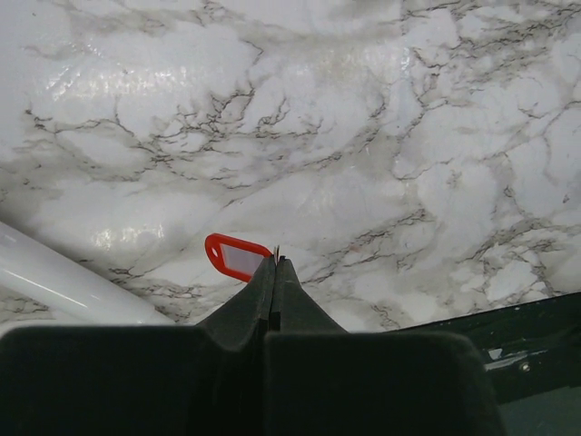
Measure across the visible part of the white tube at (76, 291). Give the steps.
Actual span ≈ 3.1 cm
Endpoints: (65, 312), (88, 270)
Span in the image = √((88 − 65)² + (312 − 270)²) = 48 px
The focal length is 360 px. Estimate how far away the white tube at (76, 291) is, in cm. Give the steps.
Distance = focal length × actual span ÷ span in the image = 360 × 3.1 ÷ 48 = 23.2 cm
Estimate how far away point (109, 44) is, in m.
0.229
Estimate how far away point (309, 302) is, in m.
0.097
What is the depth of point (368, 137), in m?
0.284
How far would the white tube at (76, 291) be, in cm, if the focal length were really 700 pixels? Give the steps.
Distance = focal length × actual span ÷ span in the image = 700 × 3.1 ÷ 48 = 45.2 cm
